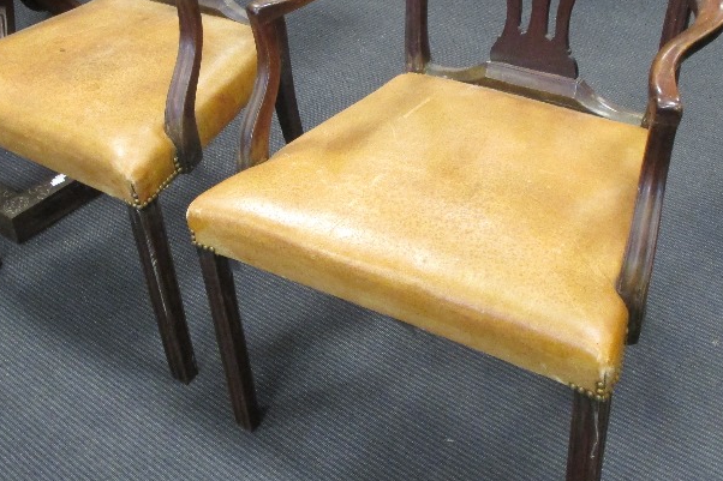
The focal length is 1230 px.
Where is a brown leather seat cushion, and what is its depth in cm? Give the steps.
Location: (450, 222)
Opposite edges: (198, 197), (623, 251)
Size in pixels = √((623 - 198)² + (251 - 197)²) = 428 px
True size ≈ 50.2 cm
Depth = focal length · true size / size in pixels = 1230 · 50.2 / 428 = 144.3 cm
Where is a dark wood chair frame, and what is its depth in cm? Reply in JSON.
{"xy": [530, 22], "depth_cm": 164.5}
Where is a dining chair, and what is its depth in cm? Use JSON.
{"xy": [500, 130], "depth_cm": 156.5}
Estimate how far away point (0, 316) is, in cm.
196.2
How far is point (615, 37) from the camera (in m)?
2.50
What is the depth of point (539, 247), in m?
1.37
